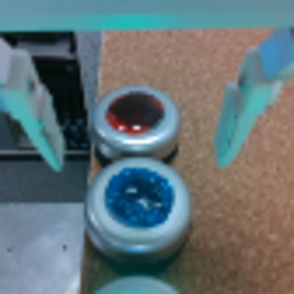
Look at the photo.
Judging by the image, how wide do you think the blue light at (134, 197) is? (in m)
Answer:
Approximately 0.040 meters.
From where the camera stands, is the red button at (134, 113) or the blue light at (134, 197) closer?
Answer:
The blue light.
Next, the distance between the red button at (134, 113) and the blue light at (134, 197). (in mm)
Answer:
Approximately 69 millimeters.
